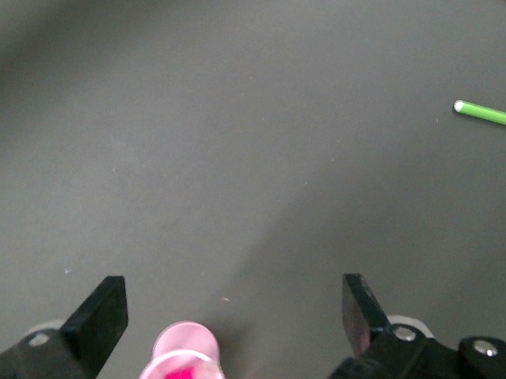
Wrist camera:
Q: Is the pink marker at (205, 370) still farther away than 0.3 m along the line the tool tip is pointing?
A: No
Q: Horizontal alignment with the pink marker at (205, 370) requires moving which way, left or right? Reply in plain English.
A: From the hand's current position, the pink marker at (205, 370) is to the left.
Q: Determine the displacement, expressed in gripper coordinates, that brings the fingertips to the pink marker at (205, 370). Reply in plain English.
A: The fingertips will meet the pink marker at (205, 370) after a gripper-frame move of 0.048 m left, 0.189 m down and 0.222 m forward.
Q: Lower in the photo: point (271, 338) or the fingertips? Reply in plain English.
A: In the photo, point (271, 338) appears lower than the fingertips.
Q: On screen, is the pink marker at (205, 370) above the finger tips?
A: No.
